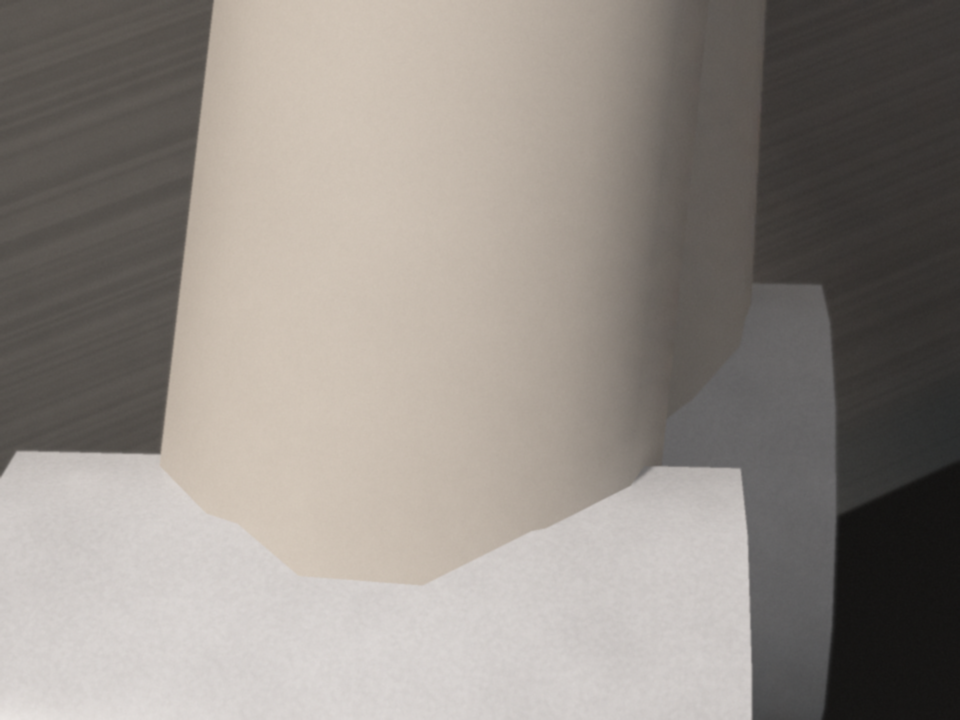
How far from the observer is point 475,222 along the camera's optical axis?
308 mm

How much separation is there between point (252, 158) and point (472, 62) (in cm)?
3.4

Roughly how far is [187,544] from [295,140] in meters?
0.058

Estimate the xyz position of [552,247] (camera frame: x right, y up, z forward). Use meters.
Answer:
(0.010, 0.015, 0.311)

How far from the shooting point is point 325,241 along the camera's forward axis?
0.309 meters

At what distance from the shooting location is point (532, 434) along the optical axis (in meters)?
0.310

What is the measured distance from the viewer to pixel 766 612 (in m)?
0.439

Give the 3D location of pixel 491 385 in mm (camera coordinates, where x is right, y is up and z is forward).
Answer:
(2, -3, 308)

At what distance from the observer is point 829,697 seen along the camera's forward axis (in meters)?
0.646

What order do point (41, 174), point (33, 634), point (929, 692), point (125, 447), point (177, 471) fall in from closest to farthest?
point (33, 634) < point (177, 471) < point (41, 174) < point (125, 447) < point (929, 692)

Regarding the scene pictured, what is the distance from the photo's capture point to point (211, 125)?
0.329 meters

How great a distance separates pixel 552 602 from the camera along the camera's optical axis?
30.1cm

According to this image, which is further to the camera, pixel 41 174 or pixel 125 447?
pixel 125 447

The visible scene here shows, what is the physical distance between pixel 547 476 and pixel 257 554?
0.134 feet

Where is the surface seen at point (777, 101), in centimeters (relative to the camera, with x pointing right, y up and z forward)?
(7.8, 6.8, 59.4)

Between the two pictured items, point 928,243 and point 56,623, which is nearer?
point 56,623

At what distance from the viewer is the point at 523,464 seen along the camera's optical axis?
1.014ft

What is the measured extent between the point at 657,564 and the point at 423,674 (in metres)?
0.035

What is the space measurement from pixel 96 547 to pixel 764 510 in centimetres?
16.6

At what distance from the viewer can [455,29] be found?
1.014 ft

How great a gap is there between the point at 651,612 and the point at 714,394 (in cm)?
14.9

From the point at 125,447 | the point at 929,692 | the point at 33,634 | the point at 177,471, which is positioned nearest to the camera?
the point at 33,634
